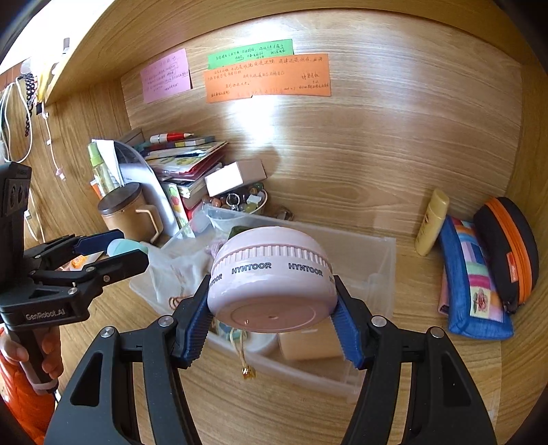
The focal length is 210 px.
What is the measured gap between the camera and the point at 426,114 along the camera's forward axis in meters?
0.194

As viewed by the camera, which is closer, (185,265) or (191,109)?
(185,265)

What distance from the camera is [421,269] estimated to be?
0.821 feet

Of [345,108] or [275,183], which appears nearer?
[345,108]

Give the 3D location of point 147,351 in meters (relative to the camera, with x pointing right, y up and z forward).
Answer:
(-0.043, -0.043, 0.055)

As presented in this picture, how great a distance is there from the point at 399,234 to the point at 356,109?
21.4 cm

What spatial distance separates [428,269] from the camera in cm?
24.9

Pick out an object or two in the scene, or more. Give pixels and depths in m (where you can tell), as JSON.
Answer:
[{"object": "blue pouch", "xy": [472, 284]}, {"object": "round pink container", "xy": [272, 277], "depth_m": 0.081}, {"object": "bin", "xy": [373, 260], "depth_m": 0.225}]

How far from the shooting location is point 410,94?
189 millimetres

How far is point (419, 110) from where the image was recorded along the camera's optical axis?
0.643 ft

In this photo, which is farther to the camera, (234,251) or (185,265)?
(185,265)

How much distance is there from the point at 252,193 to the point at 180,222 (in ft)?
0.446

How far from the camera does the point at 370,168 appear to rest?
0.279m

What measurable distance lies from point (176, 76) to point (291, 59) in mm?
220

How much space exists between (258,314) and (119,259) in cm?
10.5

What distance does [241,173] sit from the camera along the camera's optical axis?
0.294m

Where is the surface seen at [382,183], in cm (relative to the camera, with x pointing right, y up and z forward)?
(16.9, 6.6, 28.5)

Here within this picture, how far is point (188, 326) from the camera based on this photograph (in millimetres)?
73
